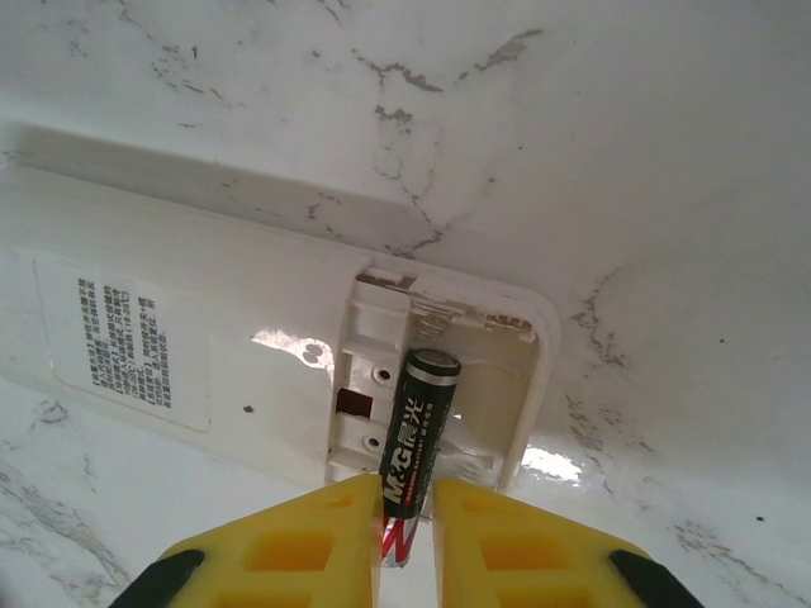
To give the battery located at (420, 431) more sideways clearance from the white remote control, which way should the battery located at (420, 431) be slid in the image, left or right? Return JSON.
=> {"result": "right"}
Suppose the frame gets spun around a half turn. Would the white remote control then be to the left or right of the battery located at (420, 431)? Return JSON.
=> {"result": "right"}
